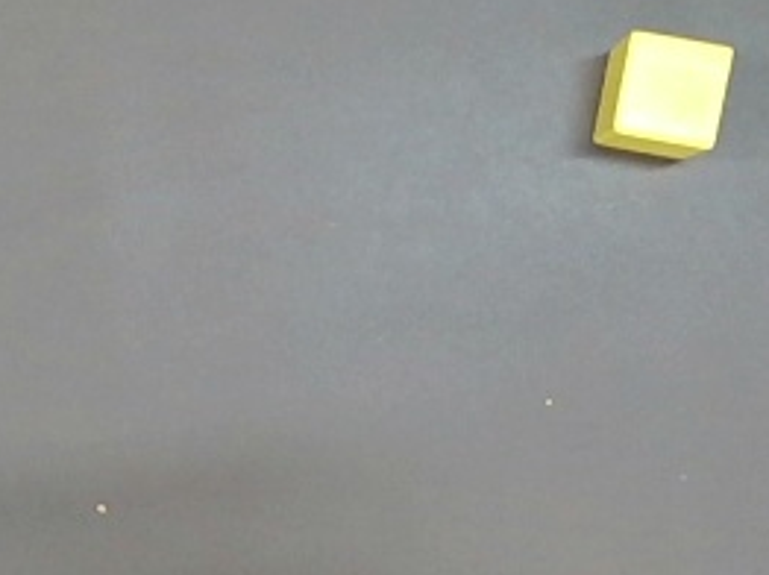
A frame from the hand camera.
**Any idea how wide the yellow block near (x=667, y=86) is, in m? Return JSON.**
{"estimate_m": 0.055}

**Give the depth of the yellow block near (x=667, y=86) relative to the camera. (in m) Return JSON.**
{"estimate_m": 0.529}

